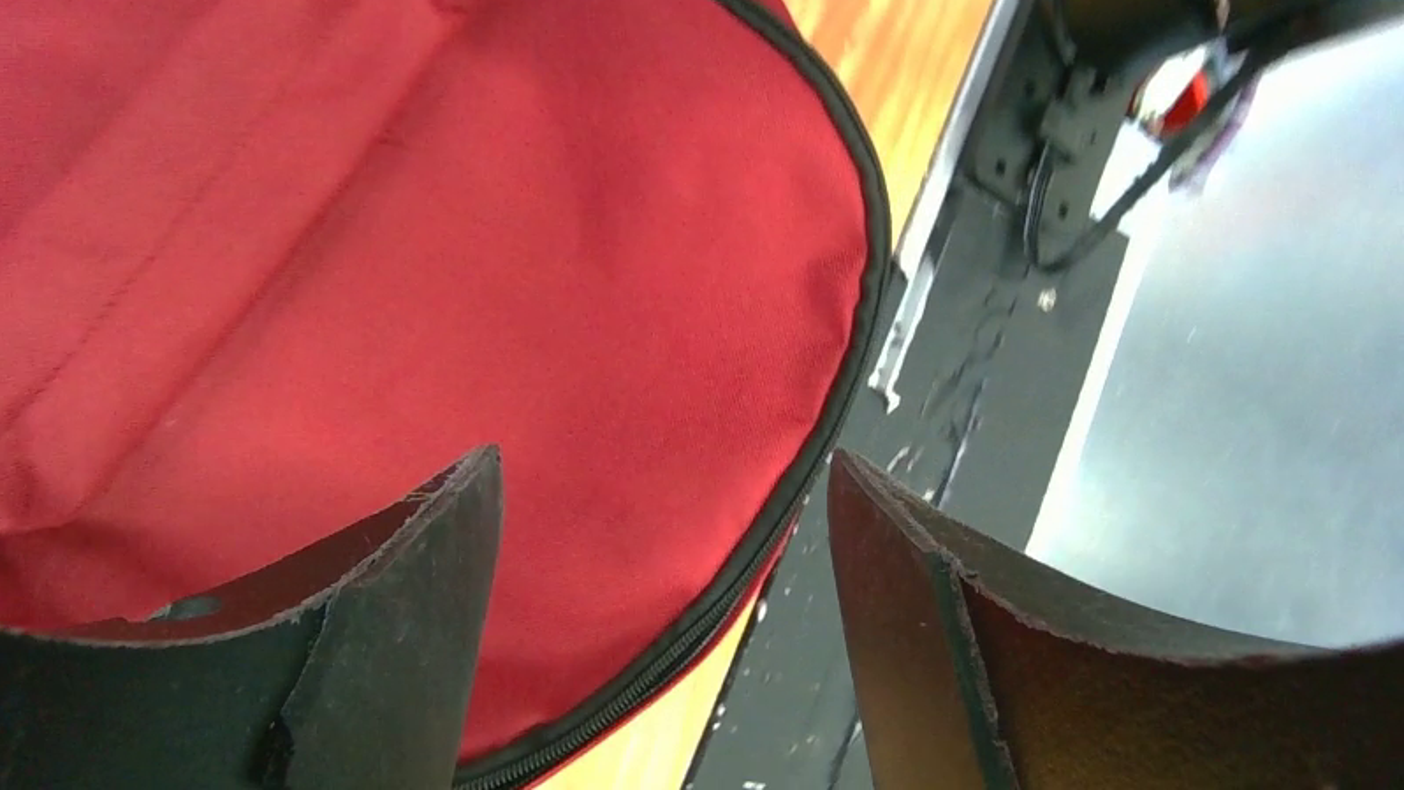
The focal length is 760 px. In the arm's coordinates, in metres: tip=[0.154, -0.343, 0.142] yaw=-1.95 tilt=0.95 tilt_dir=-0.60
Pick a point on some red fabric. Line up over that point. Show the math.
Red fabric: at (375, 208)
Spot straight below the gripper: (567, 434)
Gap right in the image ~ -0.063 m
Gap up in the image ~ 0.071 m
Image right, in the arm's axes = (cos(yaw), sin(yaw)) = (cos(-1.95), sin(-1.95)) = (-0.370, -0.929)
Image up, in the arm's axes = (-sin(yaw), cos(yaw)) = (0.929, -0.370)
Move = gap right * image right + gap up * image up = -0.063 * (-0.370, -0.929) + 0.071 * (0.929, -0.370) = (0.089, 0.032) m
Target = tip + move = (0.154, -0.343) + (0.089, 0.032) = (0.243, -0.311) m
Distance to move = sqrt(0.089**2 + 0.032**2) = 0.095 m
Lined up already (within 0.02 m)? 0.095 >= 0.02, so no
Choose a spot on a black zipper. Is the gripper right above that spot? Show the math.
Black zipper: at (541, 750)
Spot straight below the gripper: (567, 434)
Gap right in the image ~ -0.013 m
Gap up in the image ~ -0.089 m
Image right, in the arm's axes = (cos(yaw), sin(yaw)) = (cos(-1.95), sin(-1.95)) = (-0.370, -0.929)
Image up, in the arm's axes = (-sin(yaw), cos(yaw)) = (0.929, -0.370)
Move = gap right * image right + gap up * image up = -0.013 * (-0.370, -0.929) + (-0.089) * (0.929, -0.370) = (-0.078, 0.045) m
Target = tip + move = (0.154, -0.343) + (-0.078, 0.045) = (0.076, -0.298) m
Distance to move = sqrt((-0.078)**2 + 0.045**2) = 0.090 m
Lined up (within 0.02 m)? 0.090 >= 0.02, so no
